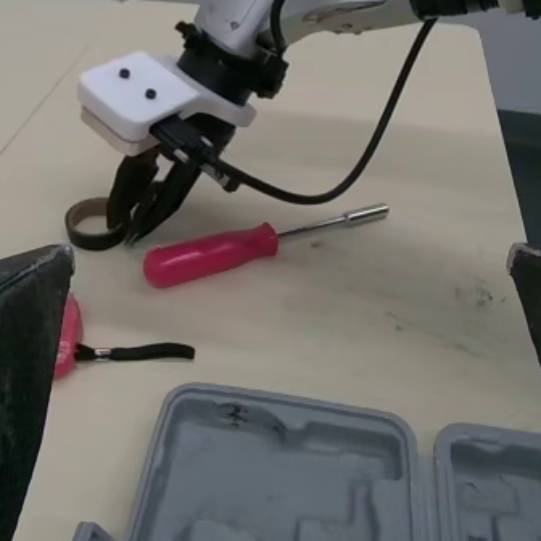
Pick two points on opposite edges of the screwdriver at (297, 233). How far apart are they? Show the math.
Real size ≈ 17.0 cm
Edges: (143, 272), (389, 210)
Size in pixels = sqrt((389 - 143)^2 + (272 - 210)^2) = 254 px
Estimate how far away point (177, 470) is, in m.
0.288
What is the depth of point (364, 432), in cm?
29.5
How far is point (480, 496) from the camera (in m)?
0.273
